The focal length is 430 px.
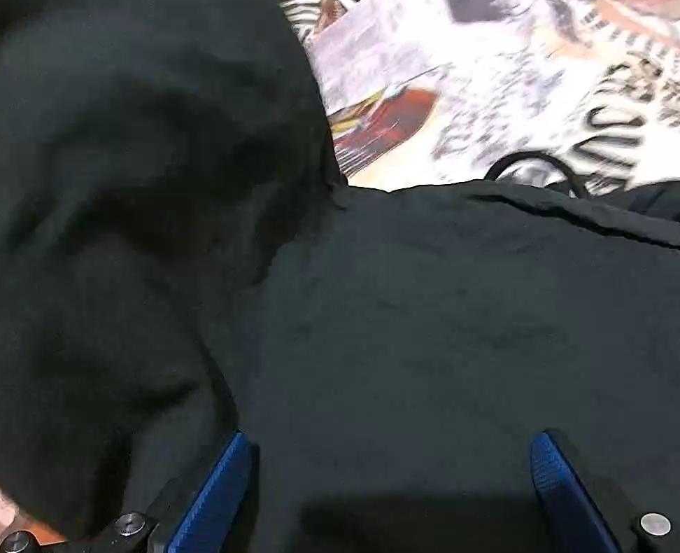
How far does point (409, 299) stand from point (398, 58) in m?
0.32

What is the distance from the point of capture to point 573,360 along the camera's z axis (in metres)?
0.12

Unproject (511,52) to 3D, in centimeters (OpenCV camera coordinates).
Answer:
(14.4, -20.4, 32.5)

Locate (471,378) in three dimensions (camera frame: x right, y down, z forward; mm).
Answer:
(39, 30, 121)

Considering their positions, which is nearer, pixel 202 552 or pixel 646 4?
pixel 202 552

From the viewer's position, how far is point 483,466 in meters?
0.10

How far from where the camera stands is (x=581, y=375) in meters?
0.11

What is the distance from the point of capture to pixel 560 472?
83mm

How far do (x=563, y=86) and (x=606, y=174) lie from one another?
11.5cm

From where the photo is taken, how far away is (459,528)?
95 mm

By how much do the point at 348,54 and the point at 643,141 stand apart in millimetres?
308

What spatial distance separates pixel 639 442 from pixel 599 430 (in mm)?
14

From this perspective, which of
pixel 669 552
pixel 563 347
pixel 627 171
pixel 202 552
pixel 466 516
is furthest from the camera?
pixel 627 171

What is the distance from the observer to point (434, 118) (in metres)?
0.35

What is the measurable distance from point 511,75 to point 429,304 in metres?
0.27

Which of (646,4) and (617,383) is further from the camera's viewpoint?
(646,4)

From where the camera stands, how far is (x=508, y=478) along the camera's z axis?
9.9cm

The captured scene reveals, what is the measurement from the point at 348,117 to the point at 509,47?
0.540ft

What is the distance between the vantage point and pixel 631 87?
9.16 inches

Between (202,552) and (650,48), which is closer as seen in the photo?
(202,552)

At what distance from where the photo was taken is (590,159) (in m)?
0.21

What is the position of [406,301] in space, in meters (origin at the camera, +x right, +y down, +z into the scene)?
(0.022, 0.008, 0.142)

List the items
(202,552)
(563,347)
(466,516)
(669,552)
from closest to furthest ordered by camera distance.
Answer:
(669,552)
(202,552)
(466,516)
(563,347)
